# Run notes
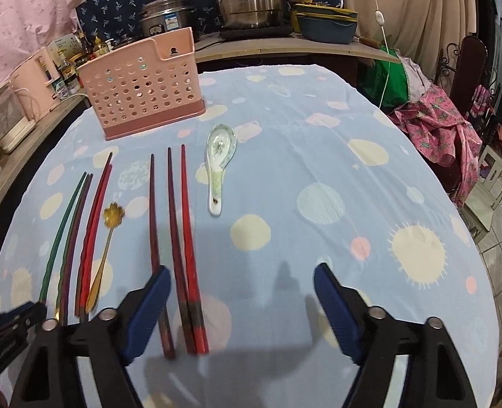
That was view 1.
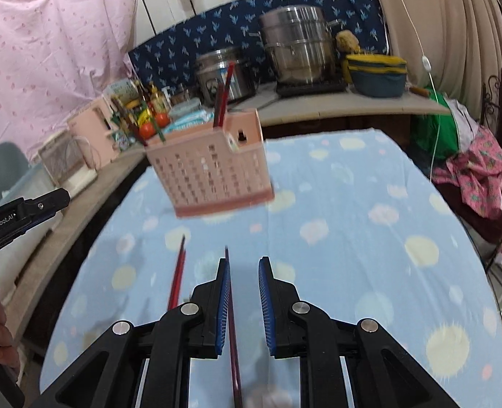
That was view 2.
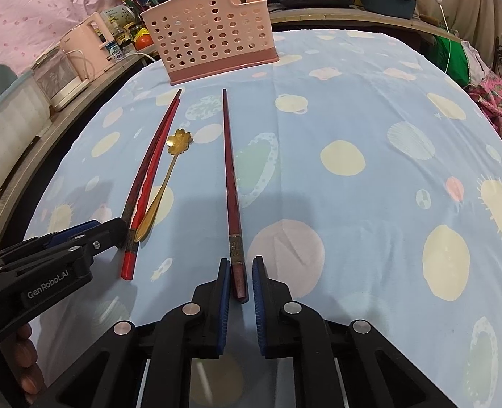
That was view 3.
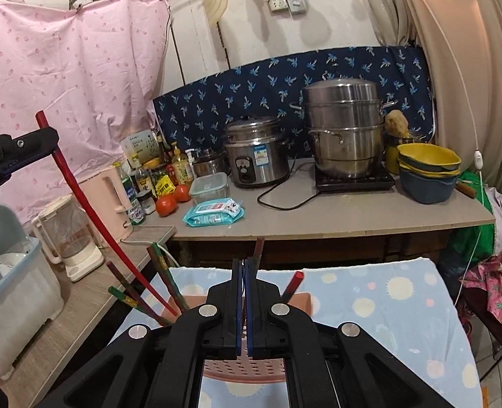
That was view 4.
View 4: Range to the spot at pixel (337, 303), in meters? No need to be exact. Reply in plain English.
The camera is 0.37 meters from the spot at pixel (337, 303).
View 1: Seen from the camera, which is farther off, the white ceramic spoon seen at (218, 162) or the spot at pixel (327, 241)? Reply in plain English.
Looks like the white ceramic spoon seen at (218, 162).
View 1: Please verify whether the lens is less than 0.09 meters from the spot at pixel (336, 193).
No.
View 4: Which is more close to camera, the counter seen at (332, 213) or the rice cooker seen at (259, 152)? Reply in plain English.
Closer: the counter
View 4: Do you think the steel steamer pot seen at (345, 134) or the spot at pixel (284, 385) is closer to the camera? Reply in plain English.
Going with the spot at pixel (284, 385).
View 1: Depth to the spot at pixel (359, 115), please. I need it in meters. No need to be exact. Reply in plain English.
It's about 0.30 meters away.
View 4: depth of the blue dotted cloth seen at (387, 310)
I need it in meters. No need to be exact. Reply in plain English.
Depth: 0.32 meters.
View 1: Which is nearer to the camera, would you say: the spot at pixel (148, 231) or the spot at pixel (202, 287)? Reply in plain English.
Looks like the spot at pixel (202, 287).
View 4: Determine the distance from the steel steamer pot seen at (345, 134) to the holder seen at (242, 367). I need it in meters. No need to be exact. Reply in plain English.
Around 0.65 meters.
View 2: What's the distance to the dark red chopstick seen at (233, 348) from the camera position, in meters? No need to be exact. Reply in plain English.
Somewhere near 0.20 meters.
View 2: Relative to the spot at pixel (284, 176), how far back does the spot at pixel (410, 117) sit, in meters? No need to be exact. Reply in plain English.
0.21 meters behind.
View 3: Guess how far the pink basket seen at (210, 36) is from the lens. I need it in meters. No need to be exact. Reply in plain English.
Maybe 0.26 meters.
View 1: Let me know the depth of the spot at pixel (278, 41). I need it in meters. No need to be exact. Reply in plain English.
About 0.61 meters from the camera.
